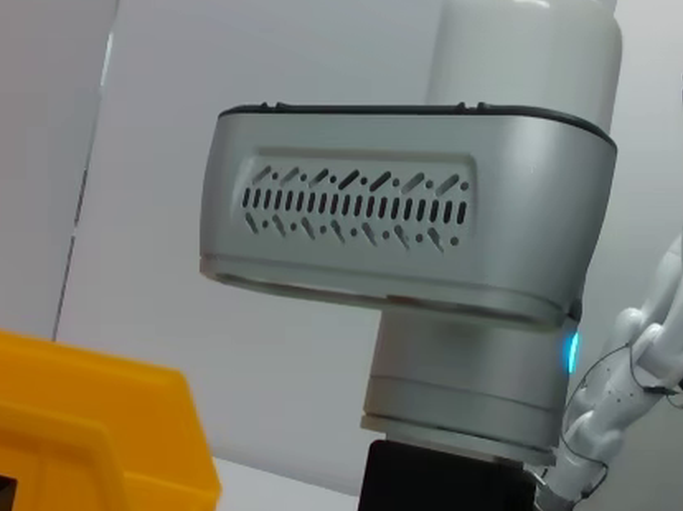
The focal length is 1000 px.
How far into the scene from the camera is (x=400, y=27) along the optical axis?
79.5 centimetres

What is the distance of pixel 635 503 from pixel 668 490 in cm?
8.1

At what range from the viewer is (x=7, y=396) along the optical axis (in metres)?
0.544

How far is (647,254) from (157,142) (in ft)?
5.815

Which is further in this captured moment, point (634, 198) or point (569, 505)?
point (634, 198)

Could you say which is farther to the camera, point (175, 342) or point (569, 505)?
point (569, 505)

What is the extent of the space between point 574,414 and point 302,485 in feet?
4.009

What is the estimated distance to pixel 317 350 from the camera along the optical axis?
81.7cm

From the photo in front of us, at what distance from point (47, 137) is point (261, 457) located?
1.019 feet

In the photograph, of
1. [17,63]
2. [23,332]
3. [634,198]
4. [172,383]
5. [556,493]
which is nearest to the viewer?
[172,383]

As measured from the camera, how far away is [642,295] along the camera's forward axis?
2378 mm

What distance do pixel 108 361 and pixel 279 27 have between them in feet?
1.215

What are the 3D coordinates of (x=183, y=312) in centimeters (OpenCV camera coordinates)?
(-13.2, 4.8, 83.6)

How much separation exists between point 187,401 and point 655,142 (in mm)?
2013

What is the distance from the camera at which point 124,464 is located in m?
0.544

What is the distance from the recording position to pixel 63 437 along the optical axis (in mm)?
413

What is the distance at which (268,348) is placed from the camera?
824mm

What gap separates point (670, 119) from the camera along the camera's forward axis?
2.352 m

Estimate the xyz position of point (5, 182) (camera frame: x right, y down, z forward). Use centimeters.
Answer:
(-25.0, -5.5, 74.3)

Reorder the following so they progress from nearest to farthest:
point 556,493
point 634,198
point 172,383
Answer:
point 172,383 → point 556,493 → point 634,198

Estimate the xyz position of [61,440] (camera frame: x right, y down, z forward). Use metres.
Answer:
(-0.116, 0.077, 0.414)

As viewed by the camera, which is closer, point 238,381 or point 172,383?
point 172,383

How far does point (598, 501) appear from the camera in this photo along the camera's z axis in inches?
95.25
